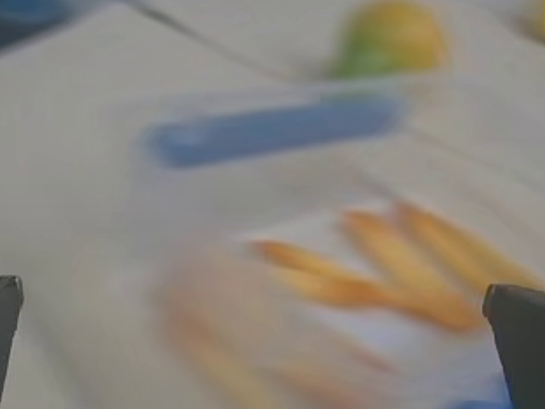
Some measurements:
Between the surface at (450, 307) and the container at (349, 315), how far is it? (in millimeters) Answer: Somewhere around 41 millimeters.
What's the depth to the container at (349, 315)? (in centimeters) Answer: Roughly 23.6 centimeters from the viewpoint.
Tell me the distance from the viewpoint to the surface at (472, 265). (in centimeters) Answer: The surface at (472, 265) sits about 27.4 centimeters away.
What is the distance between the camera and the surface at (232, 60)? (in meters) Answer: 0.407 meters.
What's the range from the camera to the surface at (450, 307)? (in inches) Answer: The depth is 9.9 inches.
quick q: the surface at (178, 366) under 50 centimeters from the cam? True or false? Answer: True
